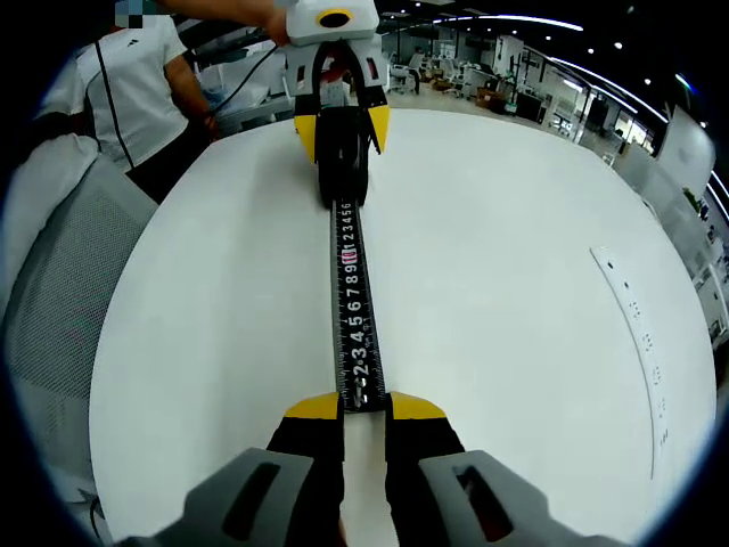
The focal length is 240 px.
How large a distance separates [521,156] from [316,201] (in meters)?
0.353

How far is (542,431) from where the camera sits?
102 mm

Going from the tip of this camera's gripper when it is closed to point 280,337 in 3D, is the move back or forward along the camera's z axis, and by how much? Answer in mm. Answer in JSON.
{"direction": "forward", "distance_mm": 22}

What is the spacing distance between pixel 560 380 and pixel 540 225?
0.548 feet

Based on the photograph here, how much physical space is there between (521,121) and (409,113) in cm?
435.3

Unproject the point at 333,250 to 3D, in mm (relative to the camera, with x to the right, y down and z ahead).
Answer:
(-26, -22, 172)

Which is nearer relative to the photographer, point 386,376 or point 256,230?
point 386,376

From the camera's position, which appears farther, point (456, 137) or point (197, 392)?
point (456, 137)

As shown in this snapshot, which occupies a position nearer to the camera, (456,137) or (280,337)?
(280,337)

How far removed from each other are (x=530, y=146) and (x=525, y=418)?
49.8 cm

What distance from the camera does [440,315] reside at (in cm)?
15.5

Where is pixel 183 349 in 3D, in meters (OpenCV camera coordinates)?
(-0.141, 0.052, 0.138)

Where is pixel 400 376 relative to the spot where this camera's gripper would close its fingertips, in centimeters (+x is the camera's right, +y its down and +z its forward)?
(1.4, -0.5, 0.7)

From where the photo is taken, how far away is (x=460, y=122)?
392 millimetres

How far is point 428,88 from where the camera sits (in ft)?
11.869

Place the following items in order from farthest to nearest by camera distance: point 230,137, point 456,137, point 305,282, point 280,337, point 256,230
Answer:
1. point 230,137
2. point 456,137
3. point 256,230
4. point 305,282
5. point 280,337

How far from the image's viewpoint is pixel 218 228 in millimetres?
213

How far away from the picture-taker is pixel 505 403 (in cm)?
11.8

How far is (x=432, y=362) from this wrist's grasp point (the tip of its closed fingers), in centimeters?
3.8

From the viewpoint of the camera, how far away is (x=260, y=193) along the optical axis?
9.59 inches

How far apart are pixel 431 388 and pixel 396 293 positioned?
6.8 cm

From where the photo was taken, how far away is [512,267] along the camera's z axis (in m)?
0.177

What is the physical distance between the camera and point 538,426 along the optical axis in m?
0.105

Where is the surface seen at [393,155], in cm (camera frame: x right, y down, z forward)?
(3.2, -16.3, 28.3)

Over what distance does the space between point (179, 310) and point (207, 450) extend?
0.117 metres

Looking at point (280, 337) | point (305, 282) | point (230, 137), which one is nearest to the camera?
point (280, 337)

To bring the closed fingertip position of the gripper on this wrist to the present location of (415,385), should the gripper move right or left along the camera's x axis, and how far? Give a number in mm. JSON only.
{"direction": "right", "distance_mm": 23}
